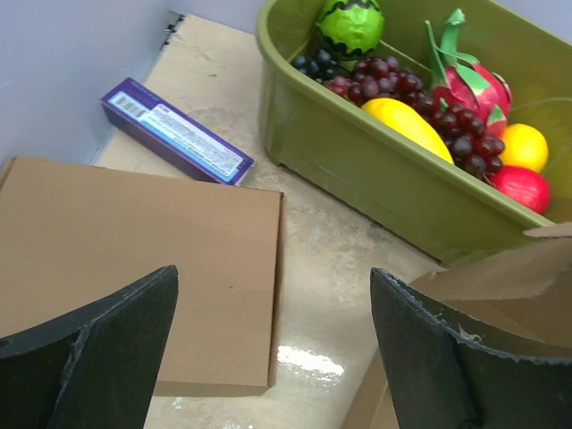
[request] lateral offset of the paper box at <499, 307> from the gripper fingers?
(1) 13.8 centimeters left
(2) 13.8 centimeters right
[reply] 2
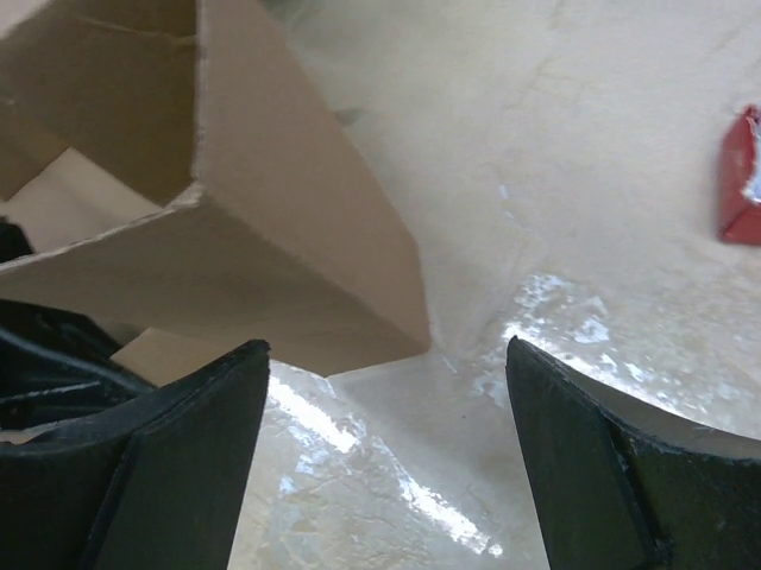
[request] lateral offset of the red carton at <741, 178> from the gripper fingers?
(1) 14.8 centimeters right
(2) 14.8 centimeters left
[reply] 1
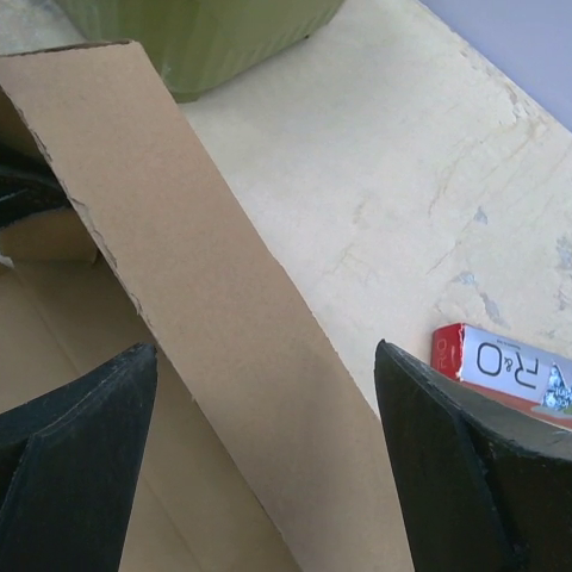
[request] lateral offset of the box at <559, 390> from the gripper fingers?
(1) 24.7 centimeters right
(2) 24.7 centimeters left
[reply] 1
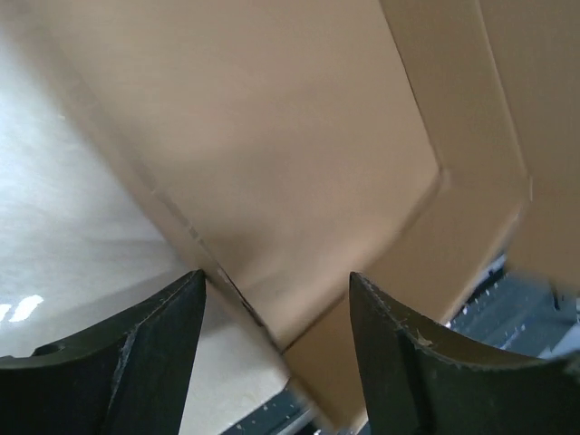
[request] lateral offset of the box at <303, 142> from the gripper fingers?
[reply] 1.3 centimeters right.
